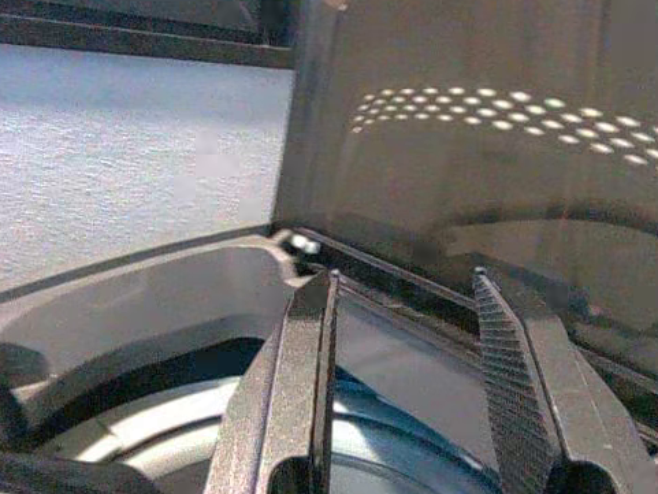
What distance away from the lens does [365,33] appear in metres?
0.419

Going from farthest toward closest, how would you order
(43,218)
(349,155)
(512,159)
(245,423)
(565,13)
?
(43,218)
(349,155)
(512,159)
(565,13)
(245,423)

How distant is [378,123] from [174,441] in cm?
30.5

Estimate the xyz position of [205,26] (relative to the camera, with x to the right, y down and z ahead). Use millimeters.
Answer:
(-134, -241, 588)

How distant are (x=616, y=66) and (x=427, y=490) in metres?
0.360

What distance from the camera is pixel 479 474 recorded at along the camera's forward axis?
438 millimetres

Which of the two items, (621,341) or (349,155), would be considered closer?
(621,341)

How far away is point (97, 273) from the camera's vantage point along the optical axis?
1.405 feet

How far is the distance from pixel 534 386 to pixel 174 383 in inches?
17.49

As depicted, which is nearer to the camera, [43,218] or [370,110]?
[370,110]

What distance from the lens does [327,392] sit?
0.077 meters

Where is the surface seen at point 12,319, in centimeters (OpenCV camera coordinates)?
(-20.6, 4.7, 36.8)

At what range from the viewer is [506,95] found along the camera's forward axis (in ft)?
1.108

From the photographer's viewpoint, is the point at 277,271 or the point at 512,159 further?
the point at 277,271

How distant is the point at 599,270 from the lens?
31.1 centimetres

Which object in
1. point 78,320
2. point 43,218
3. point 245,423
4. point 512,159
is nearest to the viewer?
point 245,423

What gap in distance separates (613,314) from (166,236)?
0.465 metres

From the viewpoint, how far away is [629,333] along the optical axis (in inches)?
11.84

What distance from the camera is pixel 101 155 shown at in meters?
0.543

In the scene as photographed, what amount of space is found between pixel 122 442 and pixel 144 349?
70 mm

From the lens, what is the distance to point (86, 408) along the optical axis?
1.388ft

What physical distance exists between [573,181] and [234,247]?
0.928ft

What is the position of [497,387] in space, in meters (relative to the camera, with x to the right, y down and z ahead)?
(0.029, 0.024, 0.094)
